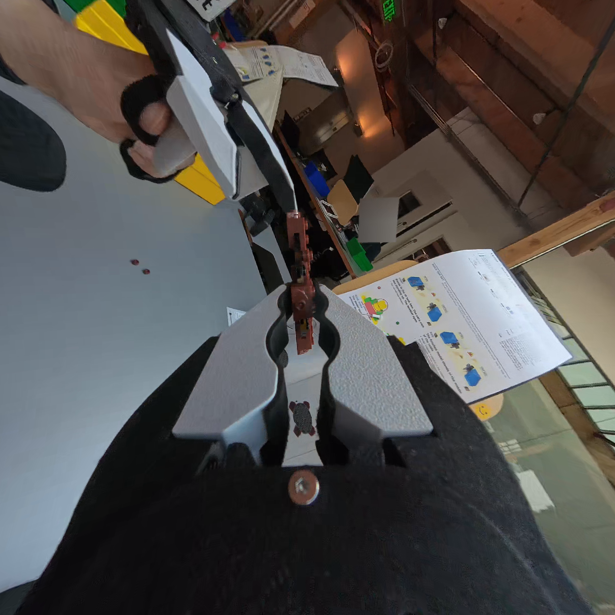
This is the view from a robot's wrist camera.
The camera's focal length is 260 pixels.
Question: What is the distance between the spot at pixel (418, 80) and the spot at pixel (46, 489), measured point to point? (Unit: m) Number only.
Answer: 6.98

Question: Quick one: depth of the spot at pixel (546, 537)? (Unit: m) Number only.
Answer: 2.91

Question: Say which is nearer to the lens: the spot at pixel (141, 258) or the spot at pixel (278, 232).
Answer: spot at pixel (141, 258)

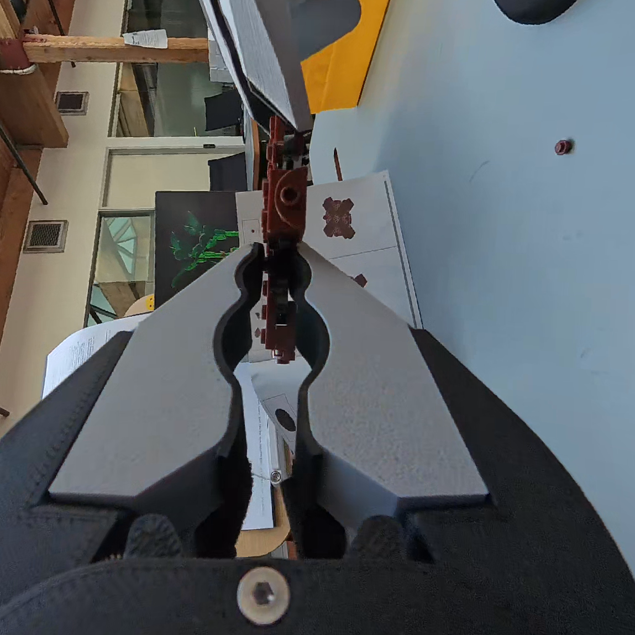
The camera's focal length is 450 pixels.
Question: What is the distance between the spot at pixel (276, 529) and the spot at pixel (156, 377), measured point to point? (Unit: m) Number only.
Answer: 0.47

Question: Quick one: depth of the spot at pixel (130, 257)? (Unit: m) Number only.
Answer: 4.68

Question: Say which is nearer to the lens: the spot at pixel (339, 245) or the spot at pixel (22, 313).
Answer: spot at pixel (339, 245)

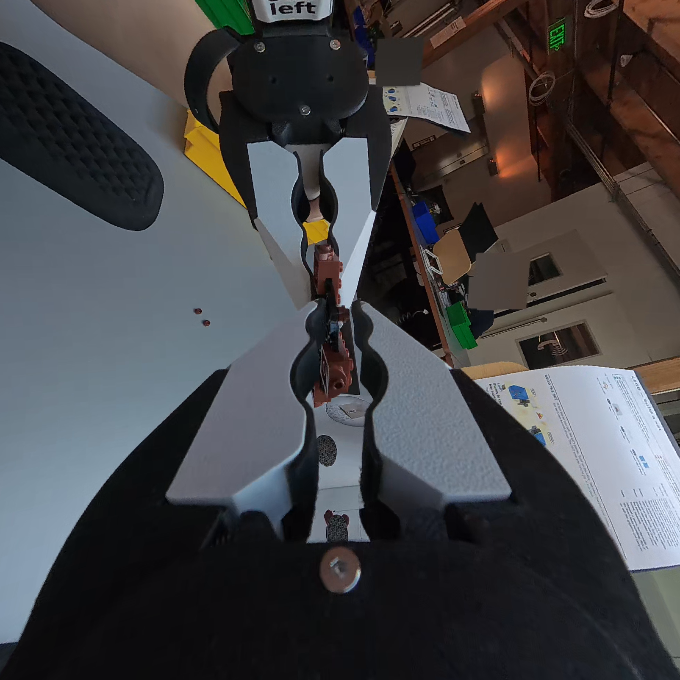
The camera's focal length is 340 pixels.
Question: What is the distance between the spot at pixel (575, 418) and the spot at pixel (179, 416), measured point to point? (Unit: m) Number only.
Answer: 0.61

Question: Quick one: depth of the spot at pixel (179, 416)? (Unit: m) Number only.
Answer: 0.08

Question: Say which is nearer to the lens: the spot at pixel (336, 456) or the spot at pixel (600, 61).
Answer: spot at pixel (336, 456)

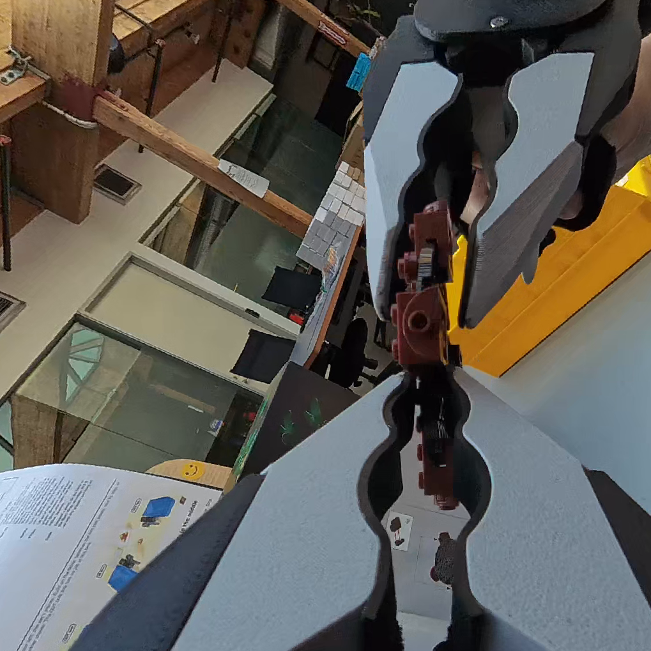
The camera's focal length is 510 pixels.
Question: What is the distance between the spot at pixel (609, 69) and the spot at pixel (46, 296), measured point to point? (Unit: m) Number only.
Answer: 5.48

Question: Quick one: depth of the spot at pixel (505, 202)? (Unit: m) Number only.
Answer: 0.15

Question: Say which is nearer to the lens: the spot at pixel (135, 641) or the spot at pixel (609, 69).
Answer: spot at pixel (135, 641)

